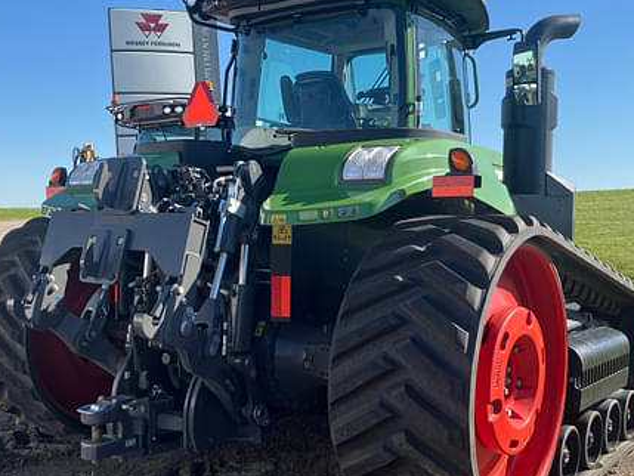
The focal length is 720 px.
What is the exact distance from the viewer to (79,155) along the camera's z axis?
5920 millimetres

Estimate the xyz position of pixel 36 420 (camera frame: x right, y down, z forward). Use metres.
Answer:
(-1.78, 1.16, 4.59)

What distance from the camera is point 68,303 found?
14.9 ft

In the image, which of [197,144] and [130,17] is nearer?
[197,144]

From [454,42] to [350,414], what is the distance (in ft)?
9.62

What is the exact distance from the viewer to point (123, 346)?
4.18 meters

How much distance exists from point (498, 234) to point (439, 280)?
1.30ft

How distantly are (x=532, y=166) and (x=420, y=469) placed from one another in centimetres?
274

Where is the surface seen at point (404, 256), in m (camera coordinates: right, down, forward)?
(0.36, 0.08, 2.98)

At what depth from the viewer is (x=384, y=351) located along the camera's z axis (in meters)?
2.79

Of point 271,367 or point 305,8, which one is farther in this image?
point 305,8

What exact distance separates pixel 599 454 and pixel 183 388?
2.67 metres

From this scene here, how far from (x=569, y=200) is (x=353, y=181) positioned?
252cm

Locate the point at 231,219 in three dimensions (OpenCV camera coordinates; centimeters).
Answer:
(-41, -9, 352)

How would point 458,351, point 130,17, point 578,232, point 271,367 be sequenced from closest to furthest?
point 458,351
point 271,367
point 130,17
point 578,232

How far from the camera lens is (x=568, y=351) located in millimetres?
4090

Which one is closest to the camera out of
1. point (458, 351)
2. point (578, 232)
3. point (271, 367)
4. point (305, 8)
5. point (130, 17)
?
point (458, 351)

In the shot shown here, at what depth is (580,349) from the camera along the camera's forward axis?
414 cm

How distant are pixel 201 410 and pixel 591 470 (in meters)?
2.39

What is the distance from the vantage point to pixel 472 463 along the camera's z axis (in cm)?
270

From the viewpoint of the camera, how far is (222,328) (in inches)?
136

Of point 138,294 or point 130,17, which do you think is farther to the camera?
point 130,17

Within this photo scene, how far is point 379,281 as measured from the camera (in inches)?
116
